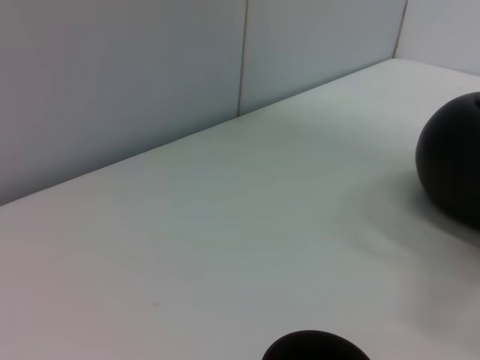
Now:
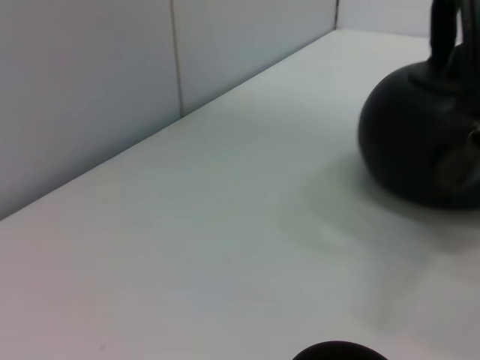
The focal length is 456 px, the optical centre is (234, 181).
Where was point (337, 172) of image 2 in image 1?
[389, 187]
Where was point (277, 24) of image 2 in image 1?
[340, 42]
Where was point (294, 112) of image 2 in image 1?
[349, 126]
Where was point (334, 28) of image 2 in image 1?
[393, 56]
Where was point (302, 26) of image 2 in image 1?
[363, 49]
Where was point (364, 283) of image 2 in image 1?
[411, 292]
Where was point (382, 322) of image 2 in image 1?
[428, 331]
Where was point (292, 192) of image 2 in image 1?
[343, 199]
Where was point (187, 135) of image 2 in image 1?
[242, 133]
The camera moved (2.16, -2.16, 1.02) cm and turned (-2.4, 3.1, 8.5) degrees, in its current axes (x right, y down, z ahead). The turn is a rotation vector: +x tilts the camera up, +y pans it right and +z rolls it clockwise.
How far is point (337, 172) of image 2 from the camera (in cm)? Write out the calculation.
In image 1: (389, 187)
Lens distortion: small
Corrected for the turn = (389, 187) rotated by (2.4, -3.1, -8.5) degrees = (360, 147)
Disparity in y = 147 - 172 = -25 px
Pixels from centre = 147 - 181 = -34 px
Depth = (focal length * move down - pixels from centre * move ahead) / disparity = (456 * (-2.16) - (-34) * 1.02) / (-25) = (-984.96 - (-34.68)) / (-25) = -950.28 / (-25) = 38.0 cm
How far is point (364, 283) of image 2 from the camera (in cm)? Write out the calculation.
In image 1: (411, 292)
Lens distortion: small
Corrected for the turn = (411, 292) rotated by (2.4, -3.1, -8.5) degrees = (395, 245)
Disparity in y = 245 - 283 = -38 px
Pixels from centre = 245 - 181 = 64 px
Depth = (focal length * move down - pixels from centre * move ahead) / disparity = (456 * (-2.16) - 64 * 1.02) / (-38) = (-984.96 - 65.28) / (-38) = -1050.24 / (-38) = 27.6 cm
